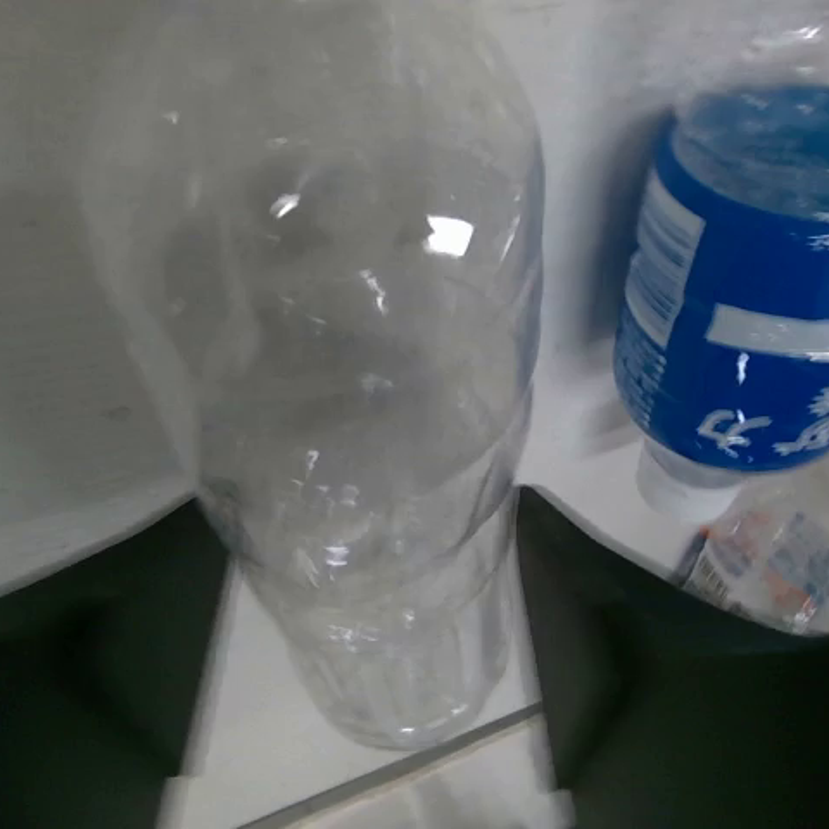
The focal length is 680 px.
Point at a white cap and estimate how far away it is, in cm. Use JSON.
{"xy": [672, 496], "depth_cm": 20.0}
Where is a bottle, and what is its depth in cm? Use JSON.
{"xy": [315, 177], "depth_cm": 12.1}
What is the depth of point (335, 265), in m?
0.132
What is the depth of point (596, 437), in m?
0.233
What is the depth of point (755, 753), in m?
0.050
